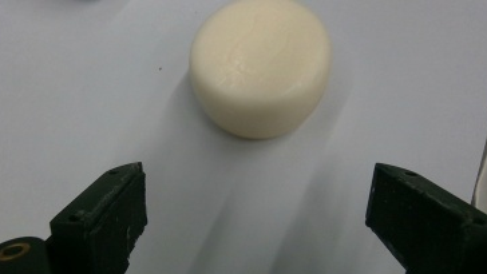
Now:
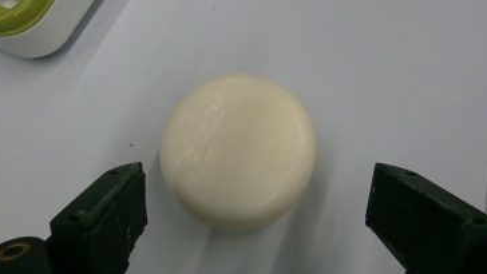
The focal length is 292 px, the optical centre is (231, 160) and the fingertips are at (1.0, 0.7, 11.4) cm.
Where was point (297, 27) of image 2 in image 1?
out of view
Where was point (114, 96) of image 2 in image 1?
[149, 28]
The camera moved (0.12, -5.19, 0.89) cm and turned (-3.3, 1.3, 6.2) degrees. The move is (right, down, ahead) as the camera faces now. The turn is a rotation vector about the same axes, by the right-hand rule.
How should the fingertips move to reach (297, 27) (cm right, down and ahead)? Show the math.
Same point in image 1: out of view, so can't triangulate
Depth by eye ≈ 17.1 cm
Right of the camera = (x − centre x) × depth ÷ focal length = (297 − 231) × 17.1 ÷ 292 = 3.9 cm
Down from the camera = (y − centre y) × depth ÷ focal length = (27 − 160) × 17.1 ÷ 292 = -7.8 cm
Offset = (right, down, depth) − fingertips = (3.9, -7.8, 17.1) − (1.0, 0.7, 11.4) = (2.9, -8.5, 5.7) cm
Would closing now pinch that exact spot? no
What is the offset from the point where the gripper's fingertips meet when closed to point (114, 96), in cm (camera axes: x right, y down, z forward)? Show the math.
Same point in image 1: (149, 28)
Lens distortion: small
With the camera's turn undone = (149, 28) rotated by (3.3, -1.3, -6.2) degrees = (124, 17)
Parallax in y = 17 − 96 = -79 px
Pixels from centre = 17 − 160 = -143 px
Depth = (focal length × move down − pixels from centre × move ahead) ÷ parallax = (292 × (-5.19) − (-143) × 0.89) ÷ (-79) = (-1515.48 − (-127.27)) ÷ (-79) = -1388.21 ÷ (-79) = 17.6 cm
Right of the camera = (x − centre x) × depth ÷ focal length = (114 − 231) × 17.6 ÷ 292 = -7.1 cm
Down from the camera = (y − centre y) × depth ÷ focal length = (96 − 160) × 17.6 ÷ 292 = -3.9 cm
Offset = (right, down, depth) − fingertips = (-7.1, -3.9, 17.6) − (1.0, 0.7, 11.4) = (-8.1, -4.6, 6.2) cm
Would closing now pinch that exact spot? no
